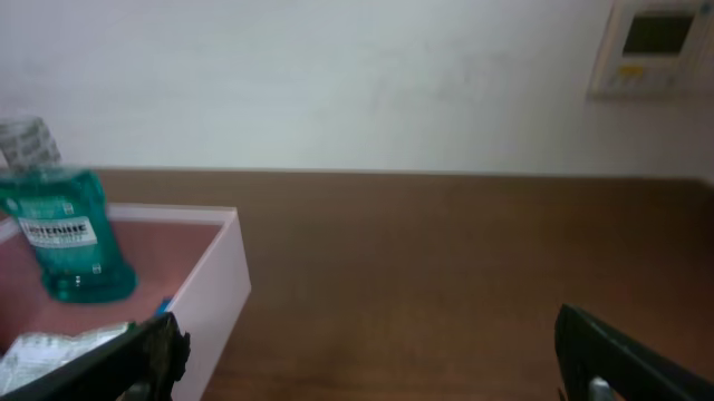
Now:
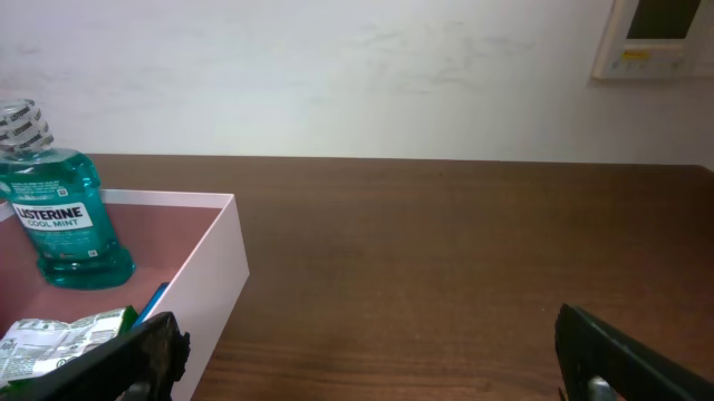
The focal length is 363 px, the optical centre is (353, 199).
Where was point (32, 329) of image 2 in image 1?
[37, 346]
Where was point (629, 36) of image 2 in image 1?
[625, 51]
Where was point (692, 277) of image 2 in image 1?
[694, 291]
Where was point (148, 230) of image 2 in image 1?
[152, 244]
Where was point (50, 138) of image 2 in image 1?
[58, 155]
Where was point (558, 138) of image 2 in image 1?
[557, 152]
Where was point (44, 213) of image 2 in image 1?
[49, 229]
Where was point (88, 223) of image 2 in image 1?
[92, 239]
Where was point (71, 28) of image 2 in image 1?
[80, 47]
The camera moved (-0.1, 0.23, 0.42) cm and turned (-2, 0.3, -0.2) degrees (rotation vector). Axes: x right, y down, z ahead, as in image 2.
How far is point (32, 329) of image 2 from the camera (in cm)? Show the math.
Match in image 1: (37, 346)
Lens distortion: small
Corrected for the turn = (37, 346) rotated by (2, -0.3, 0.2) degrees = (37, 331)
Shift in x = 37 - 32 = 5 px, too small to triangulate
Depth ≈ 26.7 cm
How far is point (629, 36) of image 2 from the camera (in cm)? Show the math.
Match in image 1: (625, 51)
Lens distortion: small
Corrected for the turn = (625, 51) rotated by (2, -0.3, 0.2) degrees = (627, 38)
Shift in x = 627 - 629 = -2 px, too small to triangulate
Depth ≈ 49.9 cm
